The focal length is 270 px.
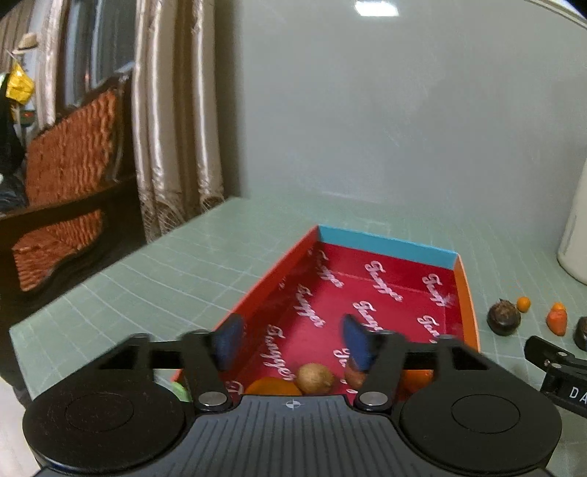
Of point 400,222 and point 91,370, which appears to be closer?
point 91,370

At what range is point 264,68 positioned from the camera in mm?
503

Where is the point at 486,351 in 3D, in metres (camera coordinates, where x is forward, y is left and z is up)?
(0.203, -0.184, -0.093)

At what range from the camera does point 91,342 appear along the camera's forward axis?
206 millimetres

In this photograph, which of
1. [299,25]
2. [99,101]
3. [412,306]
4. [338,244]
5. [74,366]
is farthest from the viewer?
[99,101]

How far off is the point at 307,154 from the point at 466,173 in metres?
0.327

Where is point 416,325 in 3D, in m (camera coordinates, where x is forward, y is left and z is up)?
(0.241, -0.119, -0.069)

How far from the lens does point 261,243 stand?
0.398 metres

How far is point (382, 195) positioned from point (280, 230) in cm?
22.7

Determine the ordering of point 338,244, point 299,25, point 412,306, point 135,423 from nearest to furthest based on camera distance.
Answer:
point 135,423 < point 412,306 < point 338,244 < point 299,25

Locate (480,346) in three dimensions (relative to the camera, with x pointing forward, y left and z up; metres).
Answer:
(0.209, -0.180, -0.090)

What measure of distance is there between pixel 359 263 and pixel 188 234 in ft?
0.916

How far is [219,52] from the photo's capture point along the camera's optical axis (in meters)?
0.519

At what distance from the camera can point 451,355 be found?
77 millimetres

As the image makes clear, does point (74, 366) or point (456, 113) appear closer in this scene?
point (74, 366)

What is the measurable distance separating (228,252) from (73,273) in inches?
19.39

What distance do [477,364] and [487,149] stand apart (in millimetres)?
489

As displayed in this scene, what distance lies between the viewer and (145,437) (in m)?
0.042

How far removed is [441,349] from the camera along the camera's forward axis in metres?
0.082

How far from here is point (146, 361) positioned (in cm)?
7.4

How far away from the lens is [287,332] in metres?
0.238

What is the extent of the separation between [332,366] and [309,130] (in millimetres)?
474

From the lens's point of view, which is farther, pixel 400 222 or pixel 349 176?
pixel 349 176
